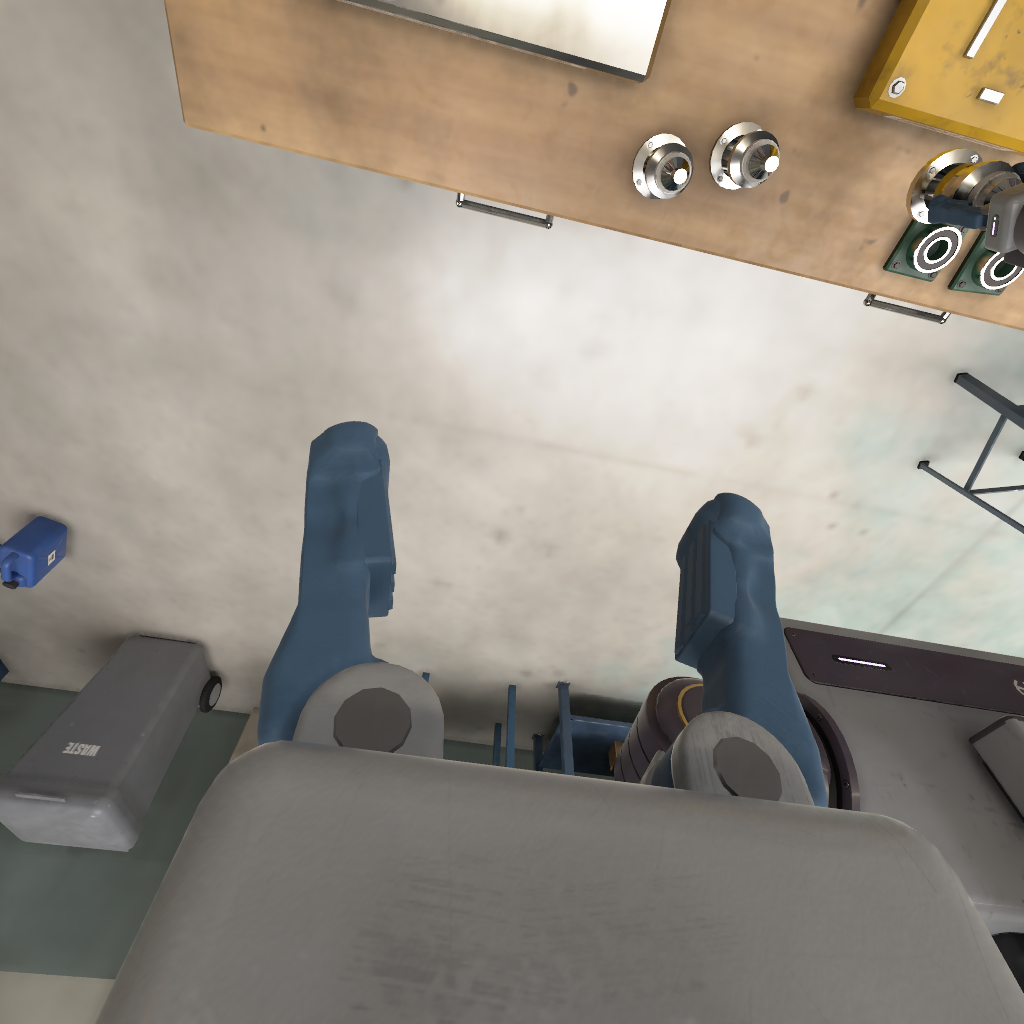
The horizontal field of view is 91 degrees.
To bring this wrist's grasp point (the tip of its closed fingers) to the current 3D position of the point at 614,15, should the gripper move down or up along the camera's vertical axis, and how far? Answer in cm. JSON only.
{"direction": "up", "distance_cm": 51.0}

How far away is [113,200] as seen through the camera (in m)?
1.423

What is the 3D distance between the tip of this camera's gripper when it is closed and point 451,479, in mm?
1894

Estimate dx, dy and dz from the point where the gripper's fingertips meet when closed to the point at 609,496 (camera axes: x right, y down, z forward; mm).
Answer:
(387, -58, 1903)

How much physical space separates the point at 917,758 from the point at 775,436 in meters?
1.692

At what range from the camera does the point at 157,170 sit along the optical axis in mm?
1375

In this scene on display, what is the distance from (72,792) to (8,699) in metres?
1.528

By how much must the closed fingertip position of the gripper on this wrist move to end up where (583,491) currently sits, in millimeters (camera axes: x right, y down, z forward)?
(280, -78, 1891)

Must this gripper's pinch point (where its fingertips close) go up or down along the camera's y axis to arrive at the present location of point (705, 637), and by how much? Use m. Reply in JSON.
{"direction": "down", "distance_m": 0.028}

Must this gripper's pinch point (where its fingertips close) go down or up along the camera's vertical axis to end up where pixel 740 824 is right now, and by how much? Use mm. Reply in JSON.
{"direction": "down", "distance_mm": 34}

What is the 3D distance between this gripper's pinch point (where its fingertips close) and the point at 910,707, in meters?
0.427

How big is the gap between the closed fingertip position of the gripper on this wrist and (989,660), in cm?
54.5

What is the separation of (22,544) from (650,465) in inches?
100.98

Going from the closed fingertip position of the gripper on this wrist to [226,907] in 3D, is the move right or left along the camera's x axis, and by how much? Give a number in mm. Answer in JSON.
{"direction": "left", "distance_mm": 27}

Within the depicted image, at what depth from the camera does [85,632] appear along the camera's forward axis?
2.698 metres

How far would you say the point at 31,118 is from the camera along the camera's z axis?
131.1 cm

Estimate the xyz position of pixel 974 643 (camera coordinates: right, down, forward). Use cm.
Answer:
(234.3, 66.6, 253.8)

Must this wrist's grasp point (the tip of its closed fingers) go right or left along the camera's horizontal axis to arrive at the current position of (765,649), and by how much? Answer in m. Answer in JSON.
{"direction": "right", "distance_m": 0.037}

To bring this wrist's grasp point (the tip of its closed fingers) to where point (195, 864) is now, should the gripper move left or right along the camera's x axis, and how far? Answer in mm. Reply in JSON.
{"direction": "left", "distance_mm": 31}

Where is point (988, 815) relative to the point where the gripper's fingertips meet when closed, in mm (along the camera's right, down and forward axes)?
(304, 203, 205)
